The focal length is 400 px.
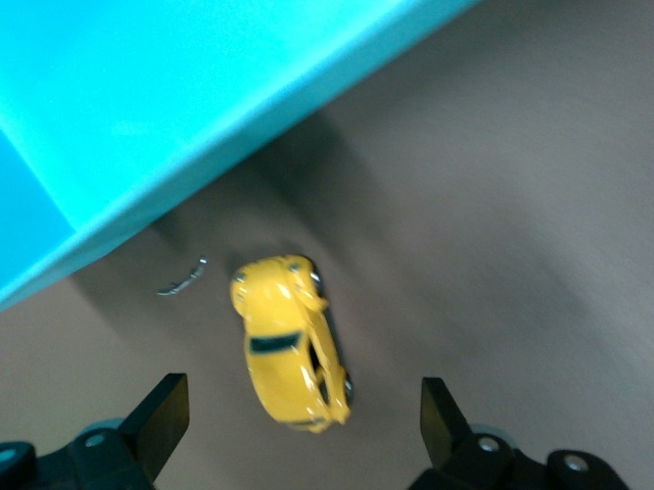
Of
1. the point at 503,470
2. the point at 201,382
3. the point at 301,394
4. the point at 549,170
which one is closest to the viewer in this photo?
the point at 503,470

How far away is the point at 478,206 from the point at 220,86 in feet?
0.47

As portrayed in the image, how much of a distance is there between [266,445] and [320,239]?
0.15m

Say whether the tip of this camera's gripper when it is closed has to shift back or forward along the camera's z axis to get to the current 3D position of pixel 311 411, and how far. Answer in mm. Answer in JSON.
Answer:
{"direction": "forward", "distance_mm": 48}

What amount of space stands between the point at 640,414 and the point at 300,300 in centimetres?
19.2

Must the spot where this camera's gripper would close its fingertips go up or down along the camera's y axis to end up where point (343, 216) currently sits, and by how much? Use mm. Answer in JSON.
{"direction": "up", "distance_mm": 80}

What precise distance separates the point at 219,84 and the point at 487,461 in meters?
0.20

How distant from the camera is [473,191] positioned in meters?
0.19

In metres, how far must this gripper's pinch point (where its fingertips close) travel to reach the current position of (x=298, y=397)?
0.05

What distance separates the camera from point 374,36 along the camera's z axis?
0.11m

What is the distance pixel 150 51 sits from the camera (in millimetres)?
203

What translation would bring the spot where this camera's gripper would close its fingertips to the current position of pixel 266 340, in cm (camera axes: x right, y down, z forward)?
(-2.4, -1.4, 4.6)

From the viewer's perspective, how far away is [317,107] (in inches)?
7.71

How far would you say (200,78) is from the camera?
0.20 meters

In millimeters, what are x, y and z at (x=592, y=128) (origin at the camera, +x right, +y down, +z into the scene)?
(118, -55, 176)

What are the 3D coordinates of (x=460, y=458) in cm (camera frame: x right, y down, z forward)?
(3.3, 5.3, 9.9)

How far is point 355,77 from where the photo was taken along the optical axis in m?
0.17

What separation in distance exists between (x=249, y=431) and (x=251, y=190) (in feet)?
0.54

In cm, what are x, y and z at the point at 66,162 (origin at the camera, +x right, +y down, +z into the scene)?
(-15.5, -5.1, 23.0)

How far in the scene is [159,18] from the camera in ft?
0.65

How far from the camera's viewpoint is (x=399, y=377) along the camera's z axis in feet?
0.77

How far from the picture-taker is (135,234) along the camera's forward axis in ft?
0.79

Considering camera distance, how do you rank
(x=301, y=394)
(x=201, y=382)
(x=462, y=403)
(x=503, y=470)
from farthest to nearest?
(x=201, y=382) > (x=462, y=403) > (x=301, y=394) > (x=503, y=470)

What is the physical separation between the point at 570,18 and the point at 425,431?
17.8 centimetres

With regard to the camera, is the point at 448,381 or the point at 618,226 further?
the point at 448,381

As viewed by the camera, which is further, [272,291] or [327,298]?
[327,298]

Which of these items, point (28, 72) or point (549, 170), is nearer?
point (549, 170)
